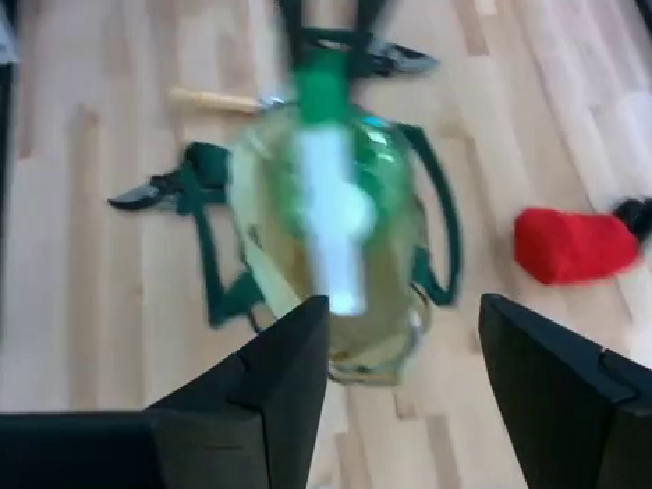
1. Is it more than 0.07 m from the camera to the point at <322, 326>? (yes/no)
yes
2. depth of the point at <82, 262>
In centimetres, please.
approx. 47.6 cm
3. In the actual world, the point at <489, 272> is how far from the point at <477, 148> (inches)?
approx. 5.3 in
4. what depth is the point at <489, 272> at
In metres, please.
approx. 0.426 m
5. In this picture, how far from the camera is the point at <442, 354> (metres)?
approx. 0.411 m
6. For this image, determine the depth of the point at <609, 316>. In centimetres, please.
approx. 40.1 cm
